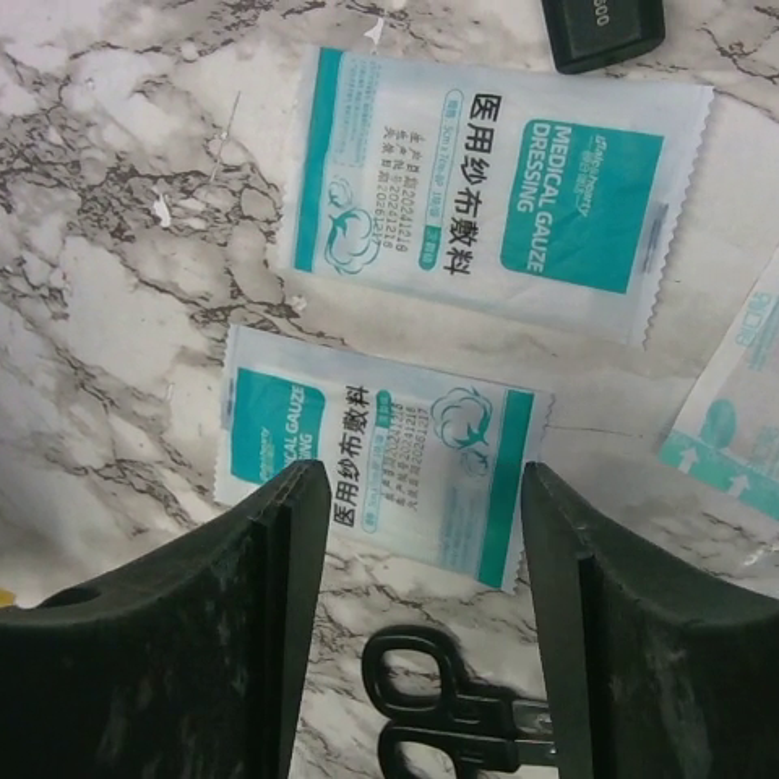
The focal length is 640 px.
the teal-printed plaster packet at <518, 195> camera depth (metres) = 0.156
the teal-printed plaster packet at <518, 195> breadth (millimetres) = 57
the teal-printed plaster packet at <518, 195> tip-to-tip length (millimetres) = 102
